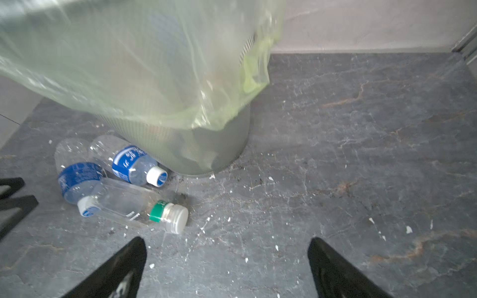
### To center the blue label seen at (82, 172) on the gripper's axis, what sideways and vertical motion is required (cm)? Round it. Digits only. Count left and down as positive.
[27, 9]

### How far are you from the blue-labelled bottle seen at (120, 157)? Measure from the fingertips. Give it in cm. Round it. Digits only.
28

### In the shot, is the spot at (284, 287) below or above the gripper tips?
below

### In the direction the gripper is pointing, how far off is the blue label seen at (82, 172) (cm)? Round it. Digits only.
20

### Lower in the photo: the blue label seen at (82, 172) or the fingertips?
the fingertips

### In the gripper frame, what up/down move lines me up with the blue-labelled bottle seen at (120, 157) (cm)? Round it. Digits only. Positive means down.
6

